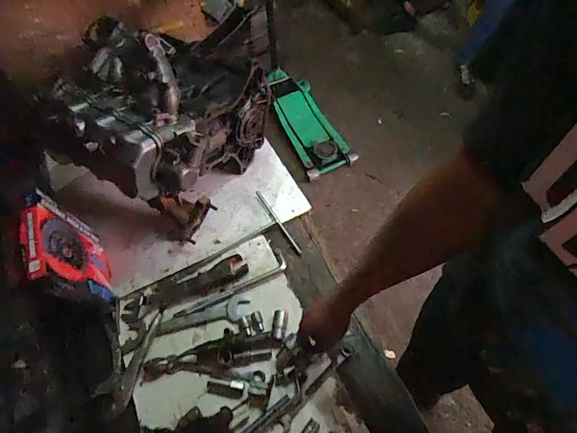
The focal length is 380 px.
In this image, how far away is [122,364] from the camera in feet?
2.415

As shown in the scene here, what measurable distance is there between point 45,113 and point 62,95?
4.3cm

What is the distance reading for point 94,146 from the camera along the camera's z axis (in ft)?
2.161

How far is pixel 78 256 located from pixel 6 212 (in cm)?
14.6

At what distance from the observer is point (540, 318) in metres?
0.295

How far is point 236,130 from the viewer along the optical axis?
844mm

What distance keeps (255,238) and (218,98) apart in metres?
0.334

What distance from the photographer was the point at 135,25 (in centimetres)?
105.1

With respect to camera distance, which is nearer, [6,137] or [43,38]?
[6,137]

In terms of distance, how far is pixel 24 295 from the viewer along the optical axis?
28.64 inches

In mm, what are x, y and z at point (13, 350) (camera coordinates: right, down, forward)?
(-513, 249, 715)

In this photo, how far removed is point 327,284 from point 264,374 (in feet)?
0.723

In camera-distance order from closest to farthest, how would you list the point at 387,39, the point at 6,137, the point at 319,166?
1. the point at 6,137
2. the point at 319,166
3. the point at 387,39

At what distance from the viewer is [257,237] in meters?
0.878

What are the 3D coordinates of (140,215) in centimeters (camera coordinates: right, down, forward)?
(-34.3, -0.3, 88.7)

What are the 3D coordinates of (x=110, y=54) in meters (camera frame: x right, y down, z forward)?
(-0.333, -0.302, 0.716)

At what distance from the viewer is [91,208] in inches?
34.44

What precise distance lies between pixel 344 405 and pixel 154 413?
13.53 inches

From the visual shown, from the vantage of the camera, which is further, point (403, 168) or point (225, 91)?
point (403, 168)

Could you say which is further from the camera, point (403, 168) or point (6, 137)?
point (403, 168)

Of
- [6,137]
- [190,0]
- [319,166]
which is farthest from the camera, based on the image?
[319,166]

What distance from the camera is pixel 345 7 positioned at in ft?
6.701

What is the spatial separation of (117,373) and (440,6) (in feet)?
8.128
